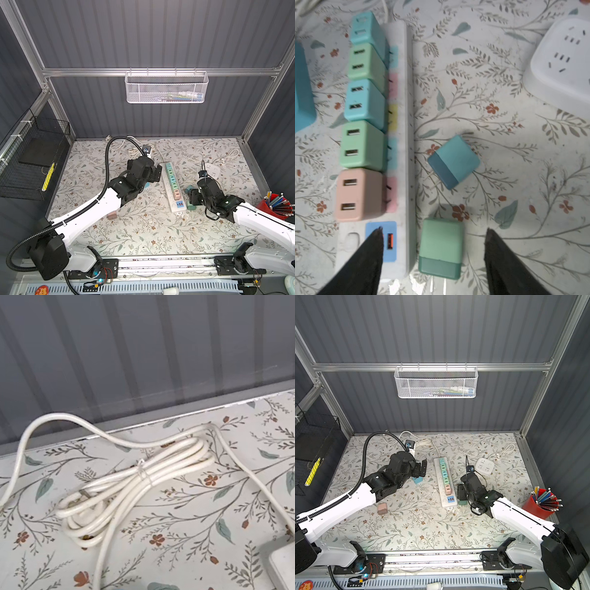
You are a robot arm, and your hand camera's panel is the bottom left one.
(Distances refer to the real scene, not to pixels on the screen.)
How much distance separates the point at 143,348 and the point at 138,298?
5.6 centimetres

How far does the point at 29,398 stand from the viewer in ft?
1.815

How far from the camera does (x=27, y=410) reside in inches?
22.26

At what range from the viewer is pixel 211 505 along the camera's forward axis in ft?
1.394

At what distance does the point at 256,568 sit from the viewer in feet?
1.189

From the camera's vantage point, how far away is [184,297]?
484mm

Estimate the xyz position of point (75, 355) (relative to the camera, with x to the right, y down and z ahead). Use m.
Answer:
(-0.077, -0.091, 0.520)

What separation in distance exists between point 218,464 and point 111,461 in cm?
13.0

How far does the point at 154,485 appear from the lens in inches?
17.43

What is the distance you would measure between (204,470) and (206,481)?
15mm

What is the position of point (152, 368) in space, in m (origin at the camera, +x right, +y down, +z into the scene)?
(0.012, -0.084, 0.540)

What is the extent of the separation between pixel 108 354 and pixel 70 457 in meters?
0.125

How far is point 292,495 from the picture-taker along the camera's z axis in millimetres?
410

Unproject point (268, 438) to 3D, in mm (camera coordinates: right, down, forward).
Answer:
(147, -4, 471)

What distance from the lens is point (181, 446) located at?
0.463 metres

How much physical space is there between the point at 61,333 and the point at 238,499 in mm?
264

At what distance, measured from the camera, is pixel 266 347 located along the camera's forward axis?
0.531m
